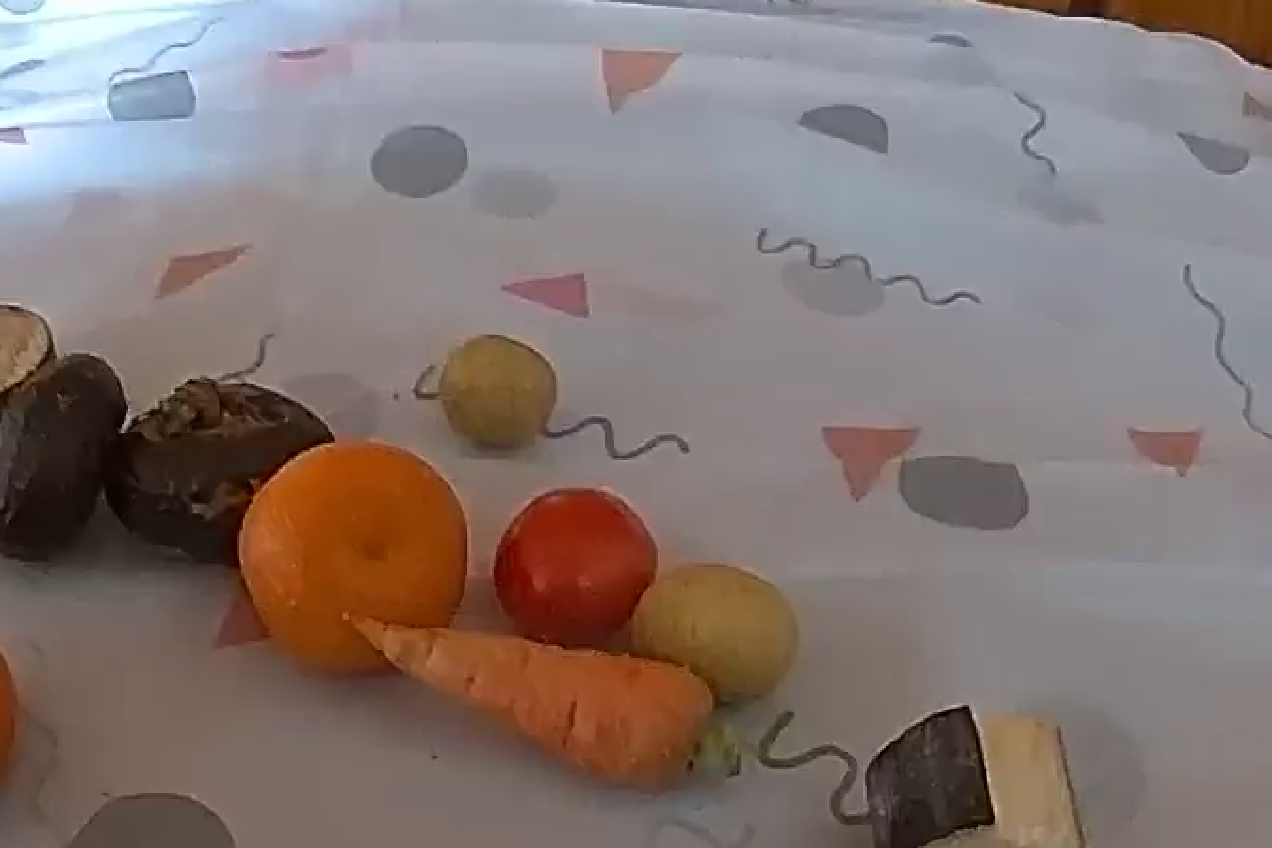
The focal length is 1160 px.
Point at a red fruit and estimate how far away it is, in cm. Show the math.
Pixel: (577, 558)
Edge pixels: (519, 513), (626, 619)
Size in the image = √((626 − 519)² + (619 − 513)²) = 151 px
Real size ≈ 2.7 cm
Depth = focal length × real size ÷ size in the image = 1160 × 2.7 ÷ 151 = 20.7 cm
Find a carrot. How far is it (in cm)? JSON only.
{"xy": [630, 720], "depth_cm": 18.4}
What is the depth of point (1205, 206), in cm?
32.4
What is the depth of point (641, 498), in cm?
24.7
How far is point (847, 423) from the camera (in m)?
0.266
